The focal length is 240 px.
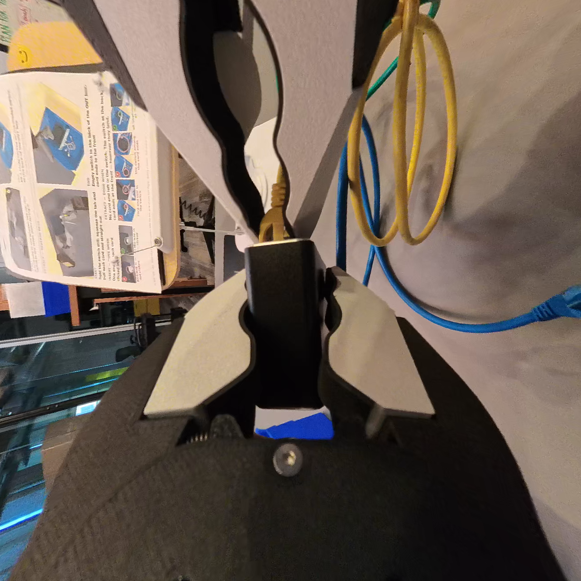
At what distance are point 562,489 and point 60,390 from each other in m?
6.110

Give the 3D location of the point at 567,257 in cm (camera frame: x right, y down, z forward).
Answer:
(17.5, -2.1, 15.4)

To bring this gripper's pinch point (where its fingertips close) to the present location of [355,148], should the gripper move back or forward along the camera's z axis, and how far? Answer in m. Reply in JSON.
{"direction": "back", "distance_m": 0.023}

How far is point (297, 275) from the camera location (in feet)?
0.290

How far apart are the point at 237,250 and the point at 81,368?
5.462 m

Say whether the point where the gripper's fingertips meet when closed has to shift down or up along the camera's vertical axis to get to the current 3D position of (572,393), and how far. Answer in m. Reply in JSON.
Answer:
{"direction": "down", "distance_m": 0.077}

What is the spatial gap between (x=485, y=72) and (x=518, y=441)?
0.891ft

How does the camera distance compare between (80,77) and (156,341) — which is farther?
(80,77)

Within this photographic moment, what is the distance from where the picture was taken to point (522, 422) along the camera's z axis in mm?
177

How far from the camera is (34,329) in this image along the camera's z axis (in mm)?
3472

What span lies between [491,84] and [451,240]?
0.112m

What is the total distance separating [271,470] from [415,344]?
5.8 centimetres

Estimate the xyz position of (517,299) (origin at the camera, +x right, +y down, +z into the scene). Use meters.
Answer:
(0.162, 0.006, 0.174)

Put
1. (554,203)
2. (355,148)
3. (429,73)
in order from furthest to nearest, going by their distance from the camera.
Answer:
(429,73) → (554,203) → (355,148)

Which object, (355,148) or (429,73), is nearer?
(355,148)

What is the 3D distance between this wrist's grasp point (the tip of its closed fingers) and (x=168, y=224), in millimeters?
263

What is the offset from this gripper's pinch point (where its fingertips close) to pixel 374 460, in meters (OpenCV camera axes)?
(0.016, 0.044, -0.094)

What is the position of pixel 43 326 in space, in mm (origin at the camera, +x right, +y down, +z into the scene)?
(-3619, 525, 3570)

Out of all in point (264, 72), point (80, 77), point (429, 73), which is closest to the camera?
point (429, 73)

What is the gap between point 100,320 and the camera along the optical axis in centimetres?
436.5

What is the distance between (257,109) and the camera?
4.43 inches

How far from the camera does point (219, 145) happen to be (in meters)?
0.079

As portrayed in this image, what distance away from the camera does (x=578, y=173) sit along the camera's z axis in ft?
0.485

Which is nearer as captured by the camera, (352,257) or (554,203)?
(554,203)

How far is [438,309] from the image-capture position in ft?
0.713

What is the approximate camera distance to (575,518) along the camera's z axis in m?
0.159

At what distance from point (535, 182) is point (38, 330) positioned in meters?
5.063
